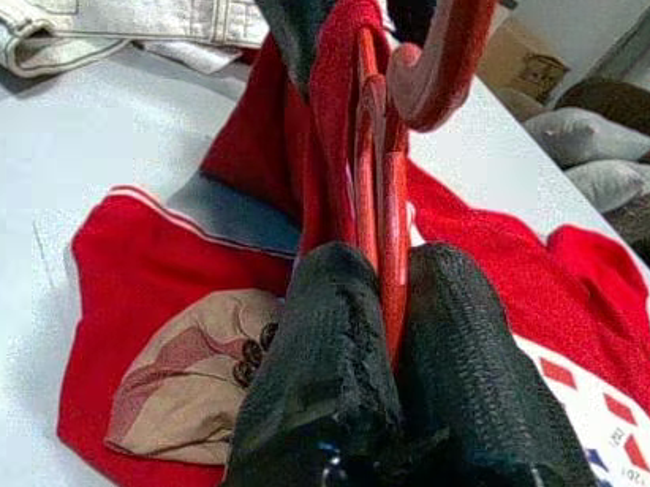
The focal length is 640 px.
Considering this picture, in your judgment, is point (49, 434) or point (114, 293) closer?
point (49, 434)

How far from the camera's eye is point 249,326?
0.868ft

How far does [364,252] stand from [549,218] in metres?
0.61

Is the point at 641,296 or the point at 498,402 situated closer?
the point at 498,402

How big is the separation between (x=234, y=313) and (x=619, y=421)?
9.18 inches

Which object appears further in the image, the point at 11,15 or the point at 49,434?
the point at 11,15

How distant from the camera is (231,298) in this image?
280 millimetres

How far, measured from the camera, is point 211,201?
357 millimetres

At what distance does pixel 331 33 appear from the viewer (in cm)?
14.5

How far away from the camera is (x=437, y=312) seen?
0.243 feet

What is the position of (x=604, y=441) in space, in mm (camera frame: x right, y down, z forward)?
(151, 107, 347)

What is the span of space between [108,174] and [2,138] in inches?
2.00

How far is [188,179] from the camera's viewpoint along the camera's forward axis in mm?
362

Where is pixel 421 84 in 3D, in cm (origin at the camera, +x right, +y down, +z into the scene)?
(1.0, -1.7, 6.6)

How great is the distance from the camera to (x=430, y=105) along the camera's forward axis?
0.07 metres

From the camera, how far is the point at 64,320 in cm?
25.6

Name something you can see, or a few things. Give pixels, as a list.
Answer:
- thin red hanger (377, 154)

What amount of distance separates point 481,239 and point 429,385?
386mm
